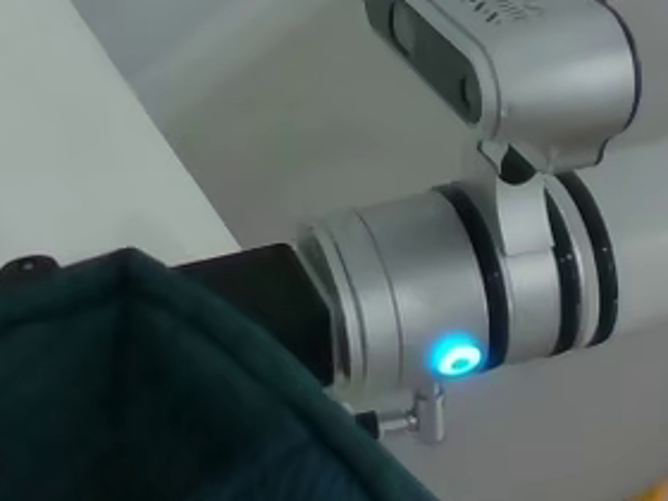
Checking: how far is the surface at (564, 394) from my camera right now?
1.55 m.
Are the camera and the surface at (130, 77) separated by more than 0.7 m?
Yes.
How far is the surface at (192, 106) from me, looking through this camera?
1.52 m.
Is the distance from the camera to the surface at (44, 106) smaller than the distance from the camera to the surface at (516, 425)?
Yes.
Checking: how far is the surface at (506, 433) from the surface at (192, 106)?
0.47 m.
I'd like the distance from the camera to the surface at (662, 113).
1.47 m.
